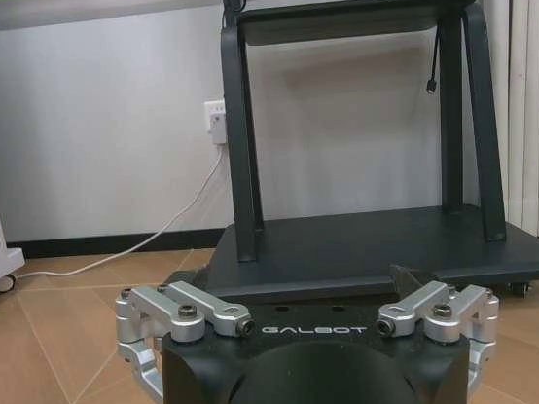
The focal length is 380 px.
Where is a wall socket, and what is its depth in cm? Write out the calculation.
Position in the image: (214, 108)
Endpoints: (214, 100), (216, 144)
Size in the image = √((216 - 214)² + (144 - 100)²) = 44 px
Actual size ≈ 12.6 cm
Depth = focal length · actual size / size in the image = 380 · 12.6 / 44 = 108.8 cm
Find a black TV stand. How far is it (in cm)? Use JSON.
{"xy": [303, 259], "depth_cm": 80.1}
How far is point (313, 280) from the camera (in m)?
0.703
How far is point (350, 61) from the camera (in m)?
1.046
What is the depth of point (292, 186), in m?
1.123
